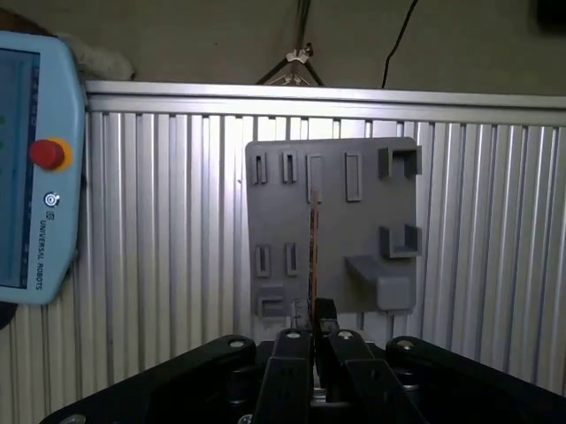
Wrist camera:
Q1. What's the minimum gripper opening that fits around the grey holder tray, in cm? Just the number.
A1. 20.2

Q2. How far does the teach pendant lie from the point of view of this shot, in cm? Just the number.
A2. 37.9

